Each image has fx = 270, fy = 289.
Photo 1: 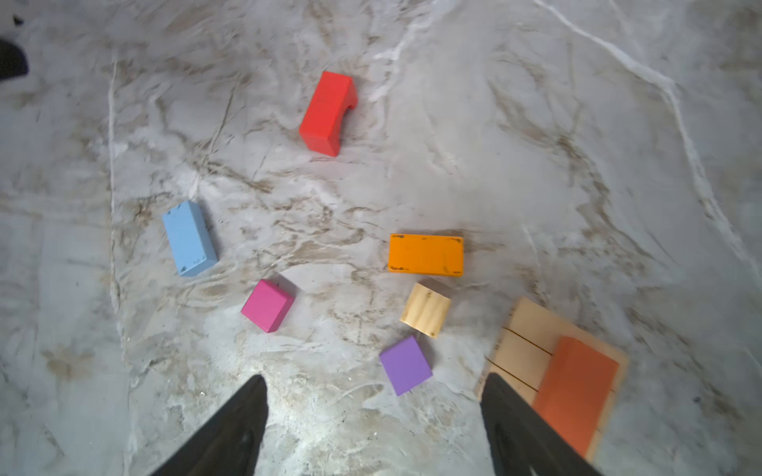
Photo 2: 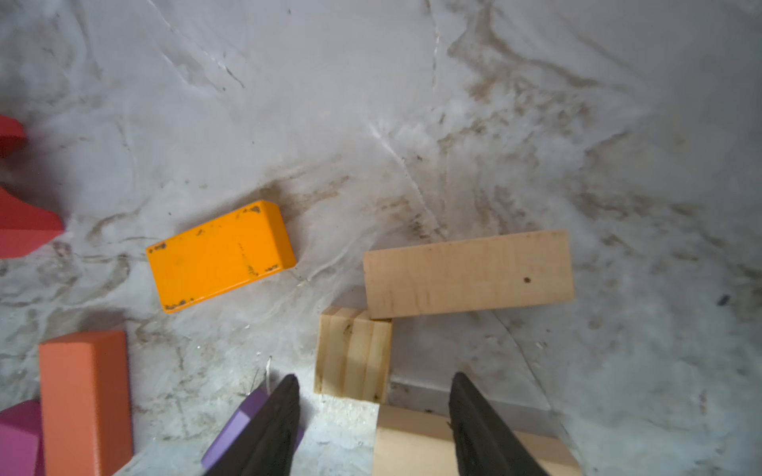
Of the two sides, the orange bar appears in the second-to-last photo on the right.
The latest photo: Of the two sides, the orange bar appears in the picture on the left.
